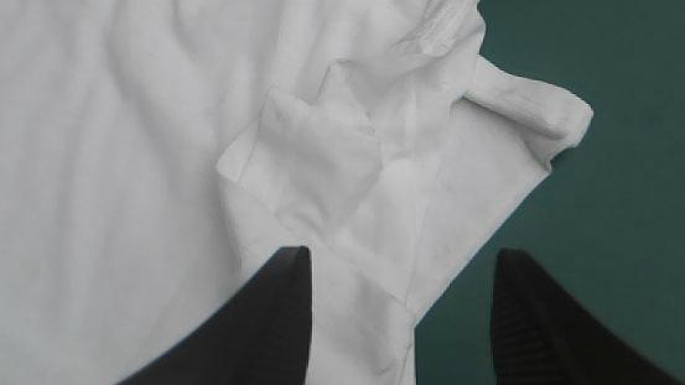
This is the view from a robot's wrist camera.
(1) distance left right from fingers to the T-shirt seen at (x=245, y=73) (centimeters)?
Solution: 8.1 centimeters left, approximately.
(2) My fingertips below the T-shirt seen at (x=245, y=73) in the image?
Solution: Yes.
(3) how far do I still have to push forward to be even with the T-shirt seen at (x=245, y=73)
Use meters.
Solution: The T-shirt seen at (x=245, y=73): 0.212 meters.
